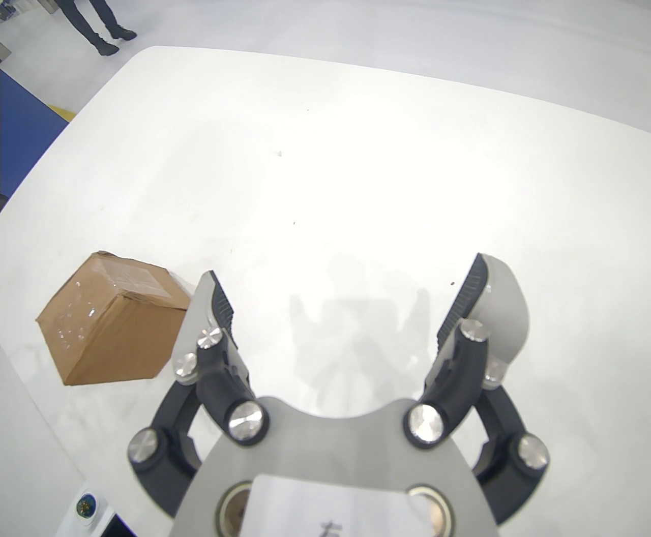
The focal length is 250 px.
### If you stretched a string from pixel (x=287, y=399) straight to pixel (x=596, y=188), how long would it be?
Around 14.0 inches

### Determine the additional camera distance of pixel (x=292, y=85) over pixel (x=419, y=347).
Around 6.1 inches

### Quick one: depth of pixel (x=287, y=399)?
Around 8.2 inches

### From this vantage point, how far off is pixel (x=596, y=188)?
Around 9.1 inches

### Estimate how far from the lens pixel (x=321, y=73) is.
Around 14.2 inches

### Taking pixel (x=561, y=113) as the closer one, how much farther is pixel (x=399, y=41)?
Around 44.8 inches

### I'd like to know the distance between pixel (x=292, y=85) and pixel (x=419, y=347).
Around 15.5 inches

